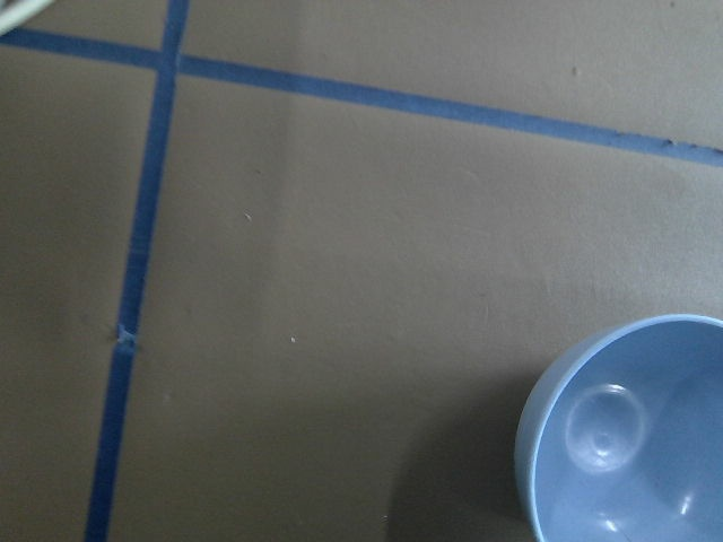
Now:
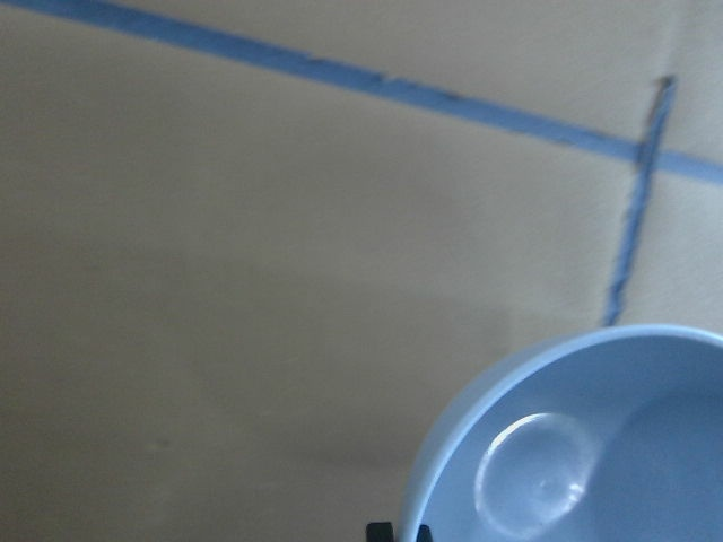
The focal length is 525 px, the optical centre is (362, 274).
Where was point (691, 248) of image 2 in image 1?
out of view
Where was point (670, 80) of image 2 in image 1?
out of view
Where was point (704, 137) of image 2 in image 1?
out of view
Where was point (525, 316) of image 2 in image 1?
out of view
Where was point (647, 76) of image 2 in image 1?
out of view
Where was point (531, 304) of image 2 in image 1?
out of view
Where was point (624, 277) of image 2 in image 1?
out of view
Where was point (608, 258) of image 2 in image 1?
out of view
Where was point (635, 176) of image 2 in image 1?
out of view
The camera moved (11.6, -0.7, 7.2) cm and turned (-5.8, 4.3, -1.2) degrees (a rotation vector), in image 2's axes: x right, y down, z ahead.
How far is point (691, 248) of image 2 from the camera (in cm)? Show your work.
In image 1: out of view, so can't triangulate
Depth by eye ~ 25.1 cm
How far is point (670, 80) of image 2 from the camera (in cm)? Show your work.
In image 1: out of view, so can't triangulate
Depth by eye ~ 24.0 cm
